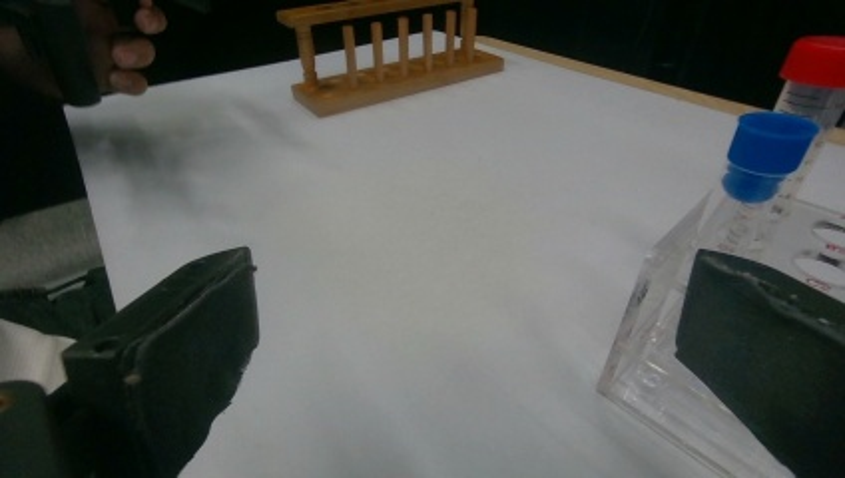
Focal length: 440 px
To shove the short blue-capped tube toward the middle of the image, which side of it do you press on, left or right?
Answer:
right
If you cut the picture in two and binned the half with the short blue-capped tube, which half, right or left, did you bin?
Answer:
right
